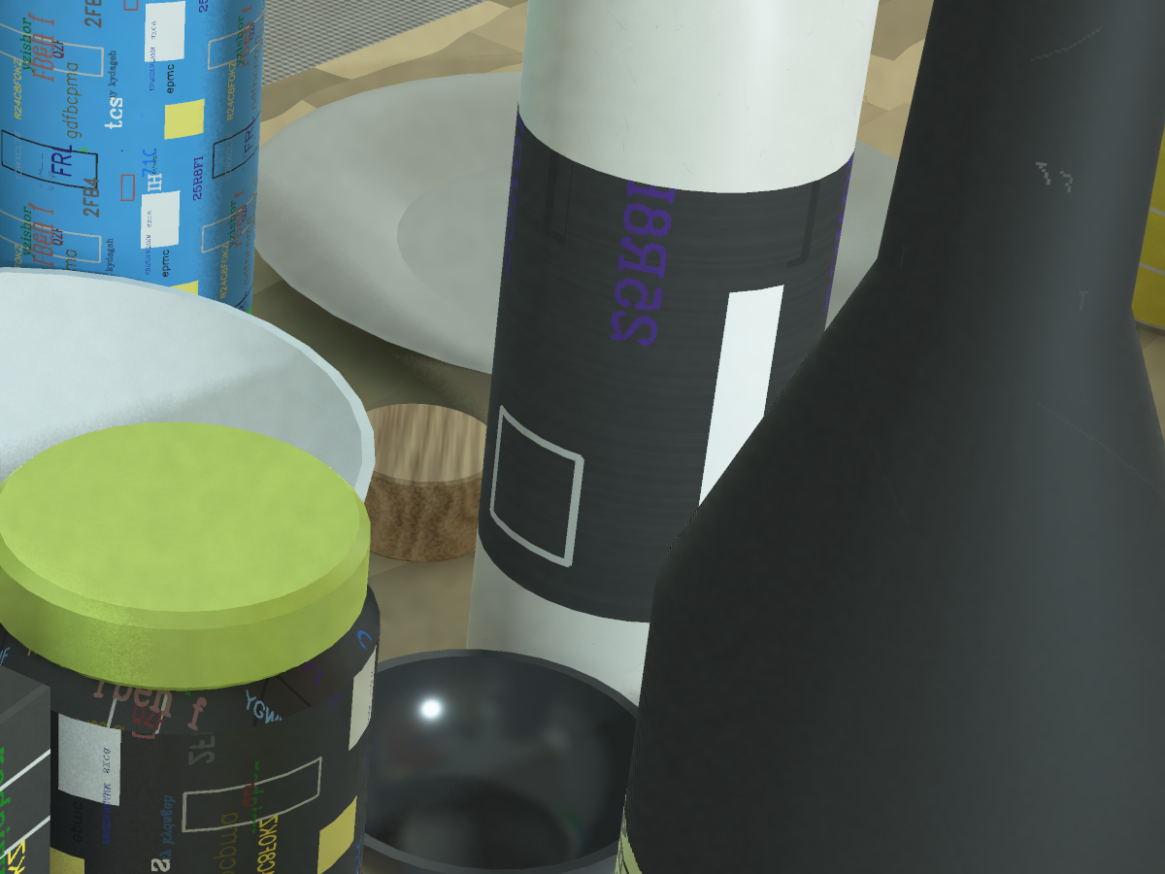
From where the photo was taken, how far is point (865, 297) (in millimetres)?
330

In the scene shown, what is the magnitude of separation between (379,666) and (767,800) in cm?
28.5

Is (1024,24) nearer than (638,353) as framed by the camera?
Yes

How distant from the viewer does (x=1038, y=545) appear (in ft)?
1.050

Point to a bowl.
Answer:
[495,766]

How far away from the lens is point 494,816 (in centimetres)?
60.3

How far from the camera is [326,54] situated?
3.170 m

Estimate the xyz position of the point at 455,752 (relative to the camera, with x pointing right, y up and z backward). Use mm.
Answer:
(-29, -73, -616)

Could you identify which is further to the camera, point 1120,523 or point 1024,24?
point 1120,523

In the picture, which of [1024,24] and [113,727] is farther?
[113,727]

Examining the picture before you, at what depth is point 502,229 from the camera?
875mm

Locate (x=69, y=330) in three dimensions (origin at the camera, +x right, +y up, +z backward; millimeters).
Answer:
(-132, 27, -683)

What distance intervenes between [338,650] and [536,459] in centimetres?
17.7

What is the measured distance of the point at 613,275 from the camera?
57.4cm

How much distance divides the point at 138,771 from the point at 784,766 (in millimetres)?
132

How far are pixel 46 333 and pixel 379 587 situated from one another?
10.8 centimetres

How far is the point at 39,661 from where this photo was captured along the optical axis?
422 mm

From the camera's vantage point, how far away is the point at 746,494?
34.0cm
